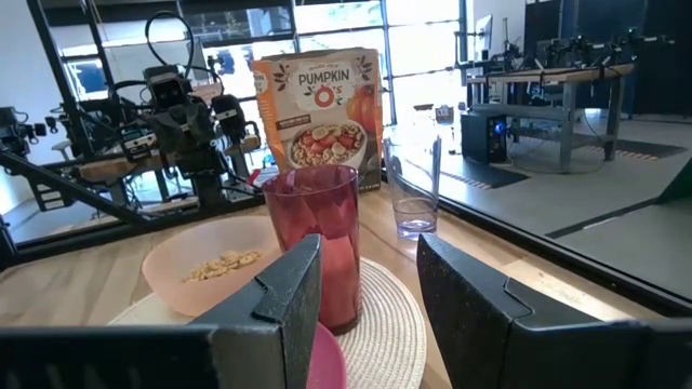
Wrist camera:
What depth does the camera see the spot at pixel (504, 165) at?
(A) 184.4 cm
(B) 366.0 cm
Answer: B
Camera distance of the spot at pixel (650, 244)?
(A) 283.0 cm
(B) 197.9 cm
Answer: B
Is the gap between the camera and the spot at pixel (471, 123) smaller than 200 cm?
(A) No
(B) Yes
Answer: A
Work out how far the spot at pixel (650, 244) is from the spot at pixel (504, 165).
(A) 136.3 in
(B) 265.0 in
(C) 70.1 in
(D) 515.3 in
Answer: C
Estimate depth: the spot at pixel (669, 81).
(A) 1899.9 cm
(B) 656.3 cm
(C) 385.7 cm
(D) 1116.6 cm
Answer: C
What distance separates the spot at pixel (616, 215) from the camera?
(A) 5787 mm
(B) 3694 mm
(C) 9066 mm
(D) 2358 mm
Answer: D
